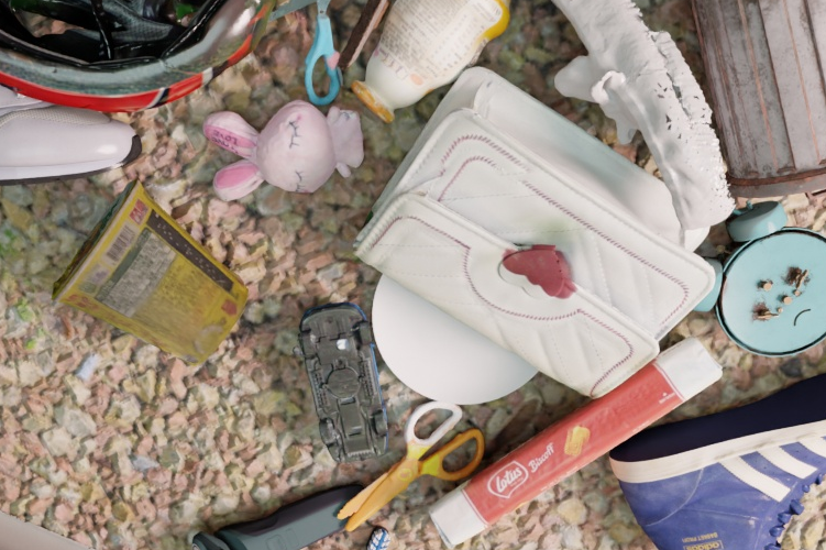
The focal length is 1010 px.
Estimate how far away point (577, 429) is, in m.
0.702
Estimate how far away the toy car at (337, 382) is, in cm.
73.0
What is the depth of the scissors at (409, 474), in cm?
75.4
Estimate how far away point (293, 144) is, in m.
0.653
